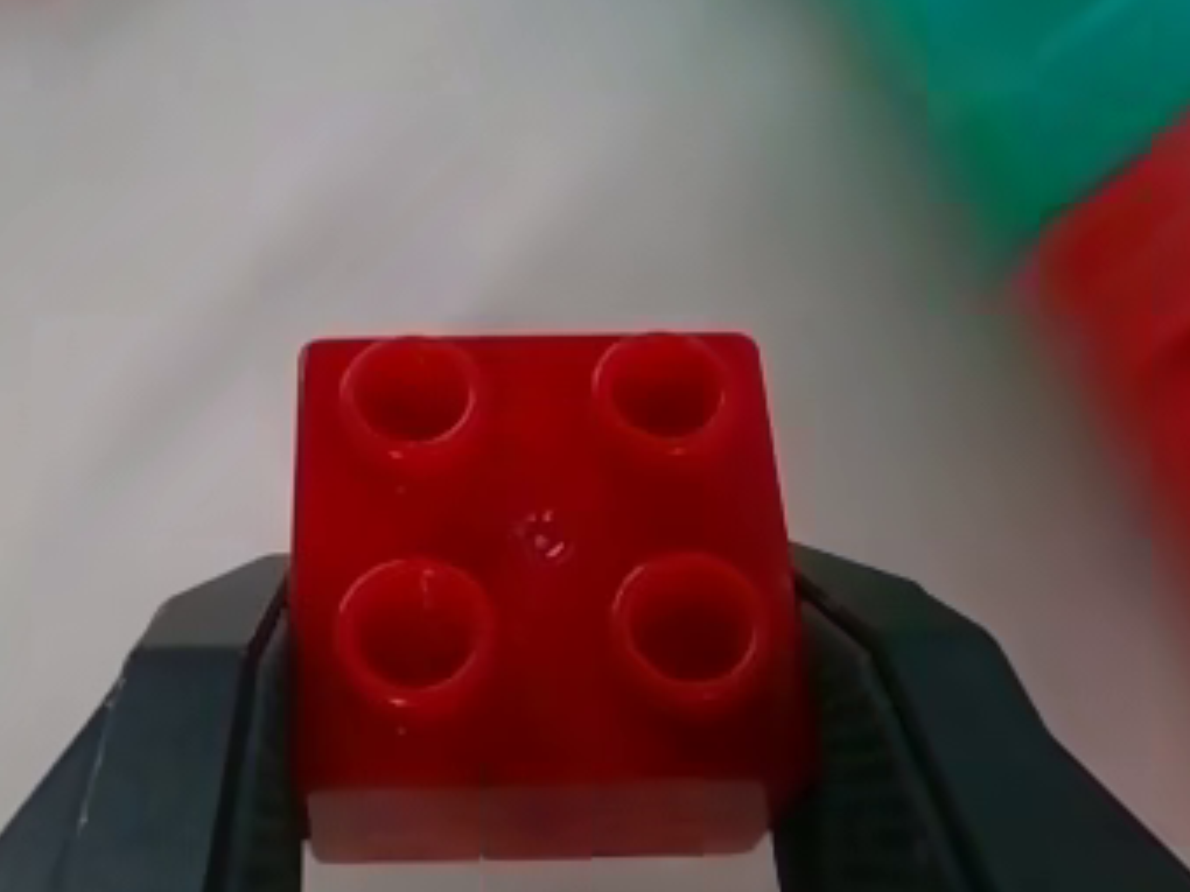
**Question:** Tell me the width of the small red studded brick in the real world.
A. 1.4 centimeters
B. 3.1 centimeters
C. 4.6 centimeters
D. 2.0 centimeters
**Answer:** B.

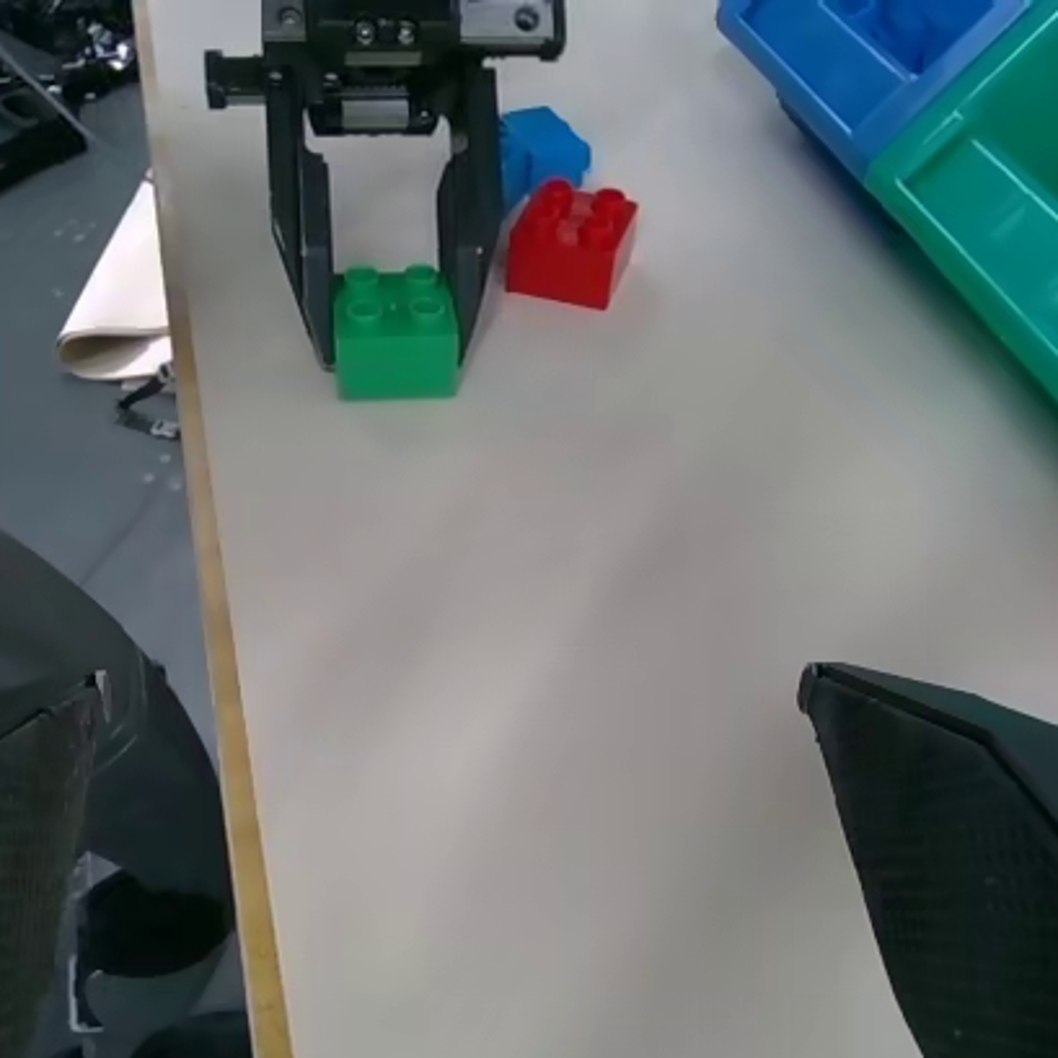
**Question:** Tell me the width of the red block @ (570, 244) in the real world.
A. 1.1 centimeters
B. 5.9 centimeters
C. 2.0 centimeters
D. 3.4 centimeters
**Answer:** D.

